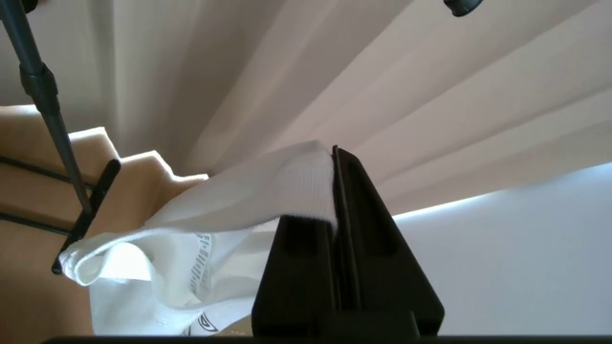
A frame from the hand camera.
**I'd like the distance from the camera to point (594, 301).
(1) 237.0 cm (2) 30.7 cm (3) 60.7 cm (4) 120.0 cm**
(3) 60.7 cm

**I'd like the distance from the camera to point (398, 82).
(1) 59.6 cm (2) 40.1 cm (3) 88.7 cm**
(1) 59.6 cm

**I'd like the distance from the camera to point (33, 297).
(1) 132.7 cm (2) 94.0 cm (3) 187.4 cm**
(2) 94.0 cm

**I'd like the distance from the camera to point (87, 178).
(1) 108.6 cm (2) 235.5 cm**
(1) 108.6 cm

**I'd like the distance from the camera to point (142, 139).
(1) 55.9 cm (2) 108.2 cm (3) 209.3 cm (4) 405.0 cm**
(2) 108.2 cm

